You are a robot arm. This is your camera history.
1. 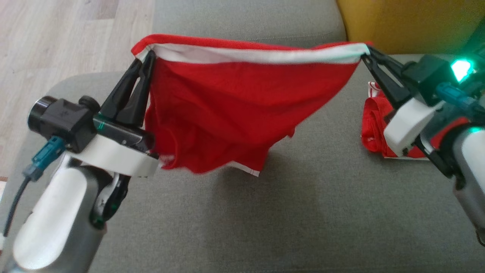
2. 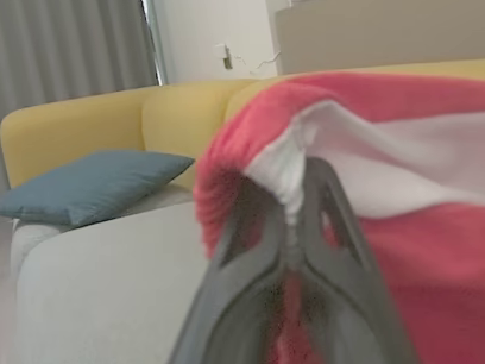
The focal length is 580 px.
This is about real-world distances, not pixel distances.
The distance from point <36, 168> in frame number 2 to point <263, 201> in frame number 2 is 292.5 centimeters.
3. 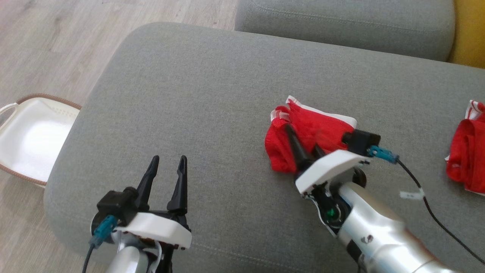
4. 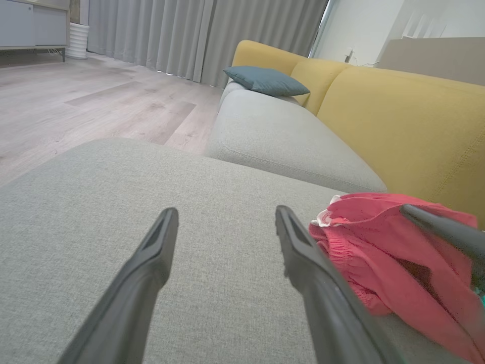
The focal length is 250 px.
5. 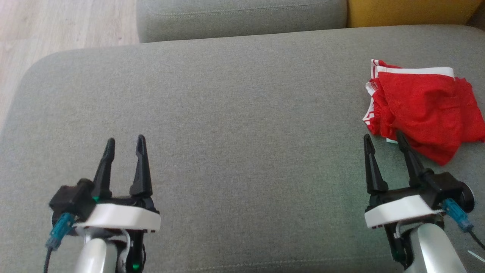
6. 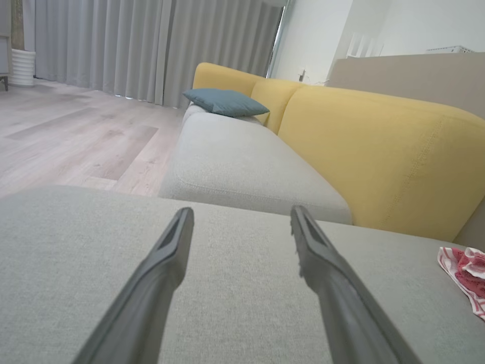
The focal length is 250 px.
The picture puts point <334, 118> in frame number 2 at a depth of 10.6 centimeters.
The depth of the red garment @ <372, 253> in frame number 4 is 24.2 centimeters.
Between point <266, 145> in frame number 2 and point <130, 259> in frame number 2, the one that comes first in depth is point <266, 145> in frame number 2.
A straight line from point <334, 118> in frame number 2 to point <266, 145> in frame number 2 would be 2.0 centimeters long.
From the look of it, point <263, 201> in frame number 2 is 9.2 centimeters from the camera.
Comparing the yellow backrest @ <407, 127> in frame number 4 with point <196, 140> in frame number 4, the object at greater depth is point <196, 140> in frame number 4.
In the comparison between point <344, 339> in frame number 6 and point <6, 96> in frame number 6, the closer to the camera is point <344, 339> in frame number 6.
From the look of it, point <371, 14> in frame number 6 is 170.3 centimeters from the camera.
